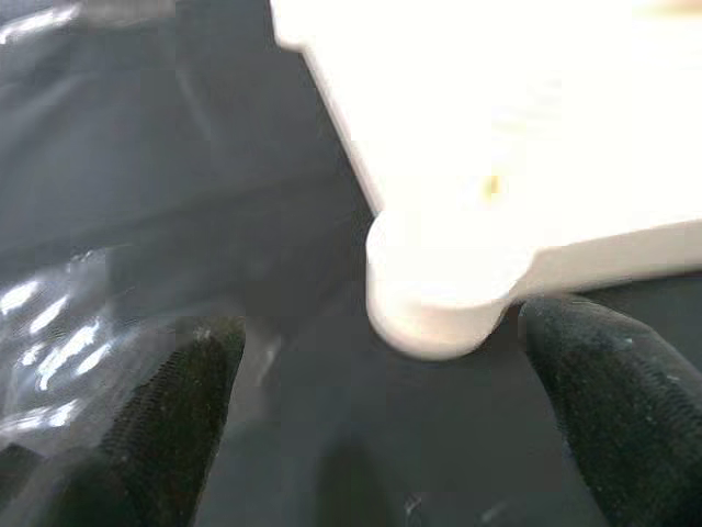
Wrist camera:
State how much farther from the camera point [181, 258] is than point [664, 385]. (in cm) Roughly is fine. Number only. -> 15
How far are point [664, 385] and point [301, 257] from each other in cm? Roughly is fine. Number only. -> 17
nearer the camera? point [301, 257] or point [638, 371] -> point [638, 371]
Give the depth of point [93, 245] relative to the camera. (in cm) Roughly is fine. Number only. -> 21
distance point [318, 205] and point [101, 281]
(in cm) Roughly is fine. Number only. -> 11
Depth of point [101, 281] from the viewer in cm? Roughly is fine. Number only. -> 20
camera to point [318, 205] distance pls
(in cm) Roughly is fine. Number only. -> 23
